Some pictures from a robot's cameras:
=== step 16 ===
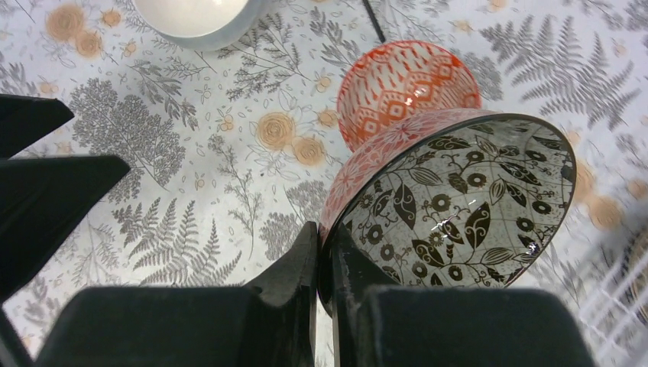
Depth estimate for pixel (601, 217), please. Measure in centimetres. 30.1 cm
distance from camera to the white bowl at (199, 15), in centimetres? 33.8 cm
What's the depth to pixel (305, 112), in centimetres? 33.7 cm
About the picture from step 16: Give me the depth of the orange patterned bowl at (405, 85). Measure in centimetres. 31.3 cm
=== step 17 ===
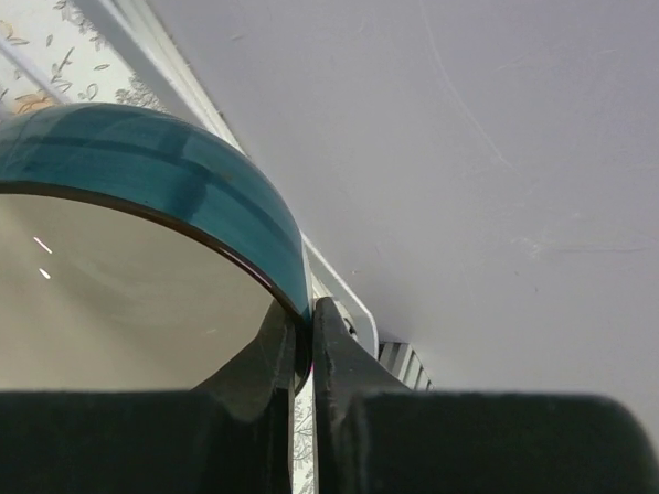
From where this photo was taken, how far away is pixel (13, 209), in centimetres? 14.2 cm
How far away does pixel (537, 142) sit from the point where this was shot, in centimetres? 29.7 cm
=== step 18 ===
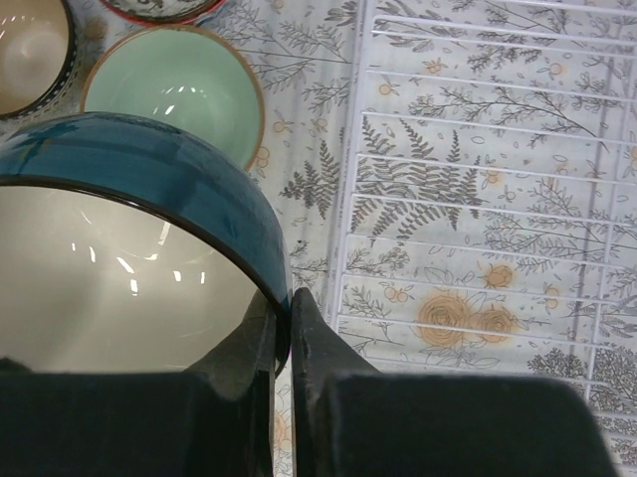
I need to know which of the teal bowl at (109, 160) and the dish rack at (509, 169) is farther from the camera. The dish rack
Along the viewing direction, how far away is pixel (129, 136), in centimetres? 10.8 cm
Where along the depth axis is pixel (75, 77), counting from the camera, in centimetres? 28.8 cm
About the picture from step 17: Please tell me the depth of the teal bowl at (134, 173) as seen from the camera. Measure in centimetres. 9.9 cm
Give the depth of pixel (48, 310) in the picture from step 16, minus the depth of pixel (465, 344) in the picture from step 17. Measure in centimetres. -15.6 cm
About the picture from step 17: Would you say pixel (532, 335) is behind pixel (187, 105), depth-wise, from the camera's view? Yep
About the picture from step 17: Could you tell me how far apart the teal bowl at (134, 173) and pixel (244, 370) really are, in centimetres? 4.8 cm
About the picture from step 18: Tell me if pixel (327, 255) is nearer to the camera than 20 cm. Nope
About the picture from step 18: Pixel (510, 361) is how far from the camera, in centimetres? 35.4 cm
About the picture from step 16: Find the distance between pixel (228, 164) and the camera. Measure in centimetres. 33.7 cm
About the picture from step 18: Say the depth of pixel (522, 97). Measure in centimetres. 35.0 cm
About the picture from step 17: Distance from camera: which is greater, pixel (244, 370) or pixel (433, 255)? Pixel (433, 255)
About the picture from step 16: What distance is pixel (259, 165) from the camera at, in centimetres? 33.4 cm
